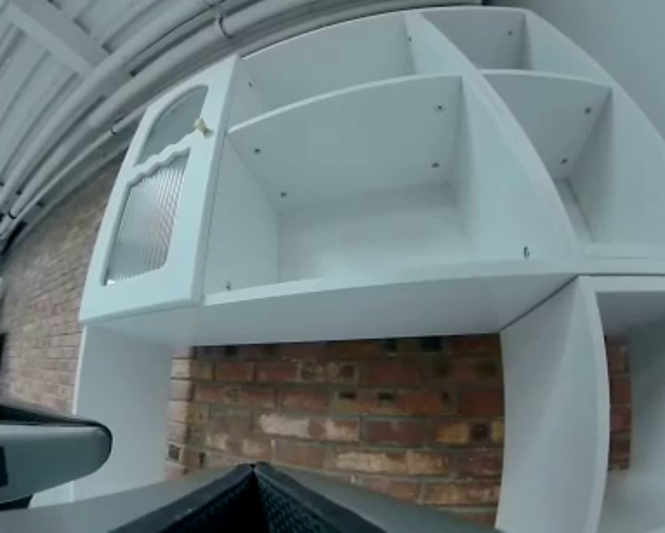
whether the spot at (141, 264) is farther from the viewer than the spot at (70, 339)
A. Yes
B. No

B

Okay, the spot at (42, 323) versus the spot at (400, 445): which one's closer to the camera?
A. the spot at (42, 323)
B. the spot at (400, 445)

B

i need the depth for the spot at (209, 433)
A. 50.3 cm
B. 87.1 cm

A

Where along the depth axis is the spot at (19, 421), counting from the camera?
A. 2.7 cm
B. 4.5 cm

B

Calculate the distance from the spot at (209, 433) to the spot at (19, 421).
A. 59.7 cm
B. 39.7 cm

A

